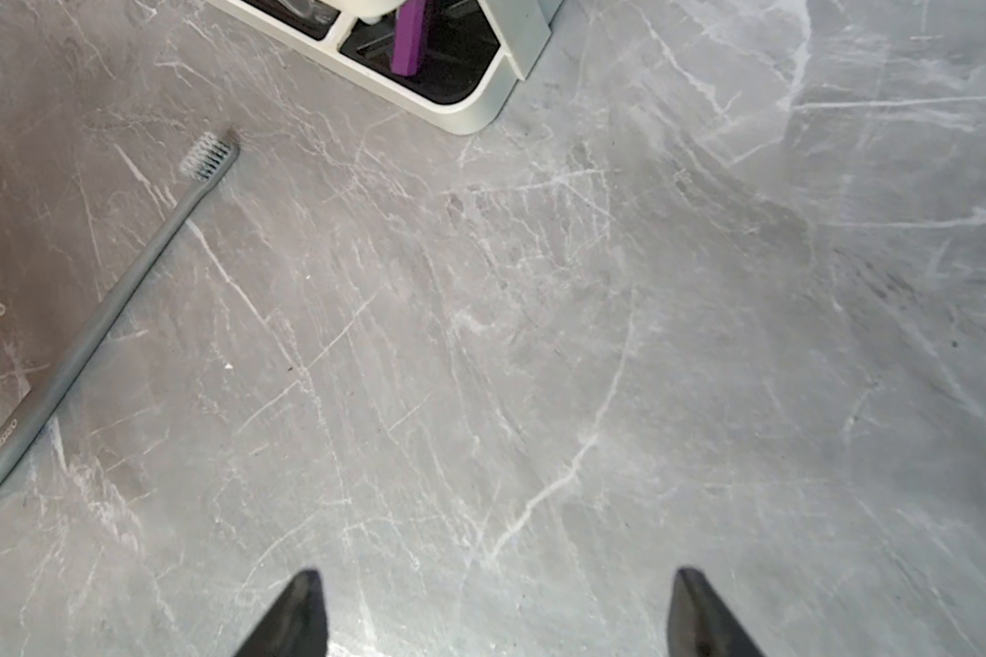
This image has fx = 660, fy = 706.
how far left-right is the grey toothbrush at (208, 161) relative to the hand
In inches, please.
Left 5 in
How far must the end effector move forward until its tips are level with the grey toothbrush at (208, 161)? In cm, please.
21 cm
